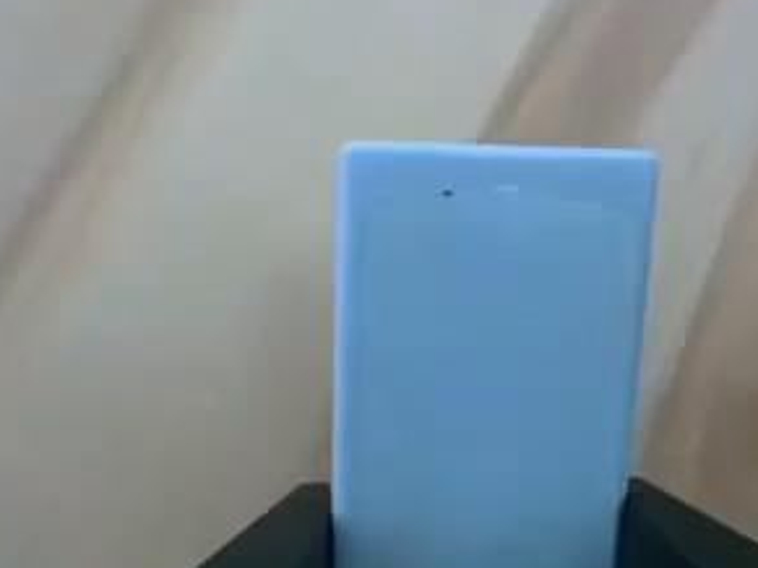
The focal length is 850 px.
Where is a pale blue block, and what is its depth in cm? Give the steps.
Pixel: (493, 235)
Opposite edges: (334, 409), (631, 413)
Size in pixels = sqrt((631 - 334)^2 + (413 - 409)^2) = 297 px
Real size ≈ 3.2 cm
Depth = focal length * real size / size in pixels = 850 * 3.2 / 297 = 9.2 cm
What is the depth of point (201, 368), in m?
0.12
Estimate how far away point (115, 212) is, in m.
0.12
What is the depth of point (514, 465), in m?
0.09
